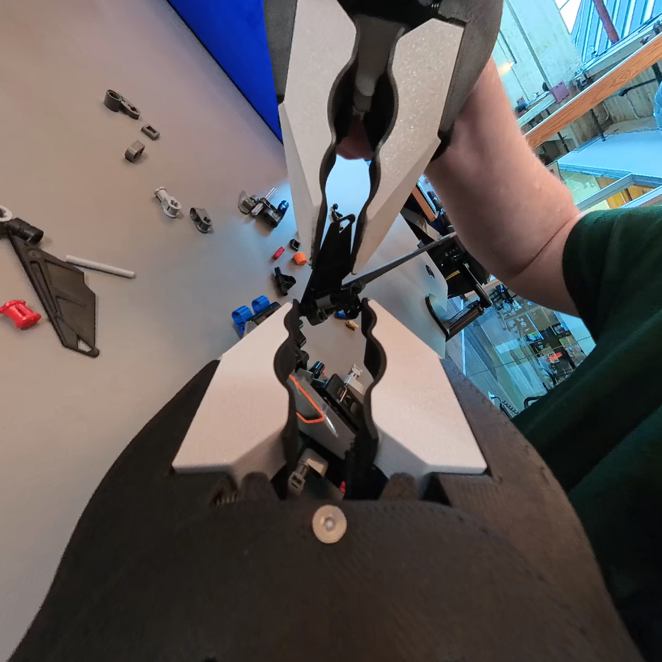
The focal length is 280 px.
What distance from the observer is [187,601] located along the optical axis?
0.04 metres

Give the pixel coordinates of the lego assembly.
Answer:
[322, 404]

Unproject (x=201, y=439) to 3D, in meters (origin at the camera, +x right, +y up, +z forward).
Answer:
(-0.032, -0.026, 0.068)

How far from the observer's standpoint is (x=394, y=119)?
0.11 meters

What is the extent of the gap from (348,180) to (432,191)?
1.49 m

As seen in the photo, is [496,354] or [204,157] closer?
[204,157]

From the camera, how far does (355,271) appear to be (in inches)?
5.06

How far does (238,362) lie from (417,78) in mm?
129

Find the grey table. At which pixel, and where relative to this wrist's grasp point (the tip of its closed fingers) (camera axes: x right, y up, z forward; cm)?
[161, 340], offset (-8.1, -2.0, -2.0)

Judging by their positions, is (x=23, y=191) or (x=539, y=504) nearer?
(x=539, y=504)

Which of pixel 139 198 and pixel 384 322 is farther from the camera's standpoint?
pixel 139 198

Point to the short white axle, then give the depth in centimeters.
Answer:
[100,267], 12.4 centimeters

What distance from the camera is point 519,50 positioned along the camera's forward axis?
14.678ft

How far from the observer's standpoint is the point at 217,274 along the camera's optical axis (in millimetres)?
173

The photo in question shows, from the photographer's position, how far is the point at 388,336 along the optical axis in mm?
104

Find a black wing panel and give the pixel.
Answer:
(333, 250)

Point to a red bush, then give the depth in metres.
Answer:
(19, 313), 0.096 metres

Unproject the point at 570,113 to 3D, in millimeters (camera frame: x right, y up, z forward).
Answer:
(2412, 2197, 2802)

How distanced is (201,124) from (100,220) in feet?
0.48

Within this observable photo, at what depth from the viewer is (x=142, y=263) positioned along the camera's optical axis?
0.465 ft

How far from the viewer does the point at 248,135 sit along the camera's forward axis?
275 mm

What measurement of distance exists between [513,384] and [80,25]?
4898 mm
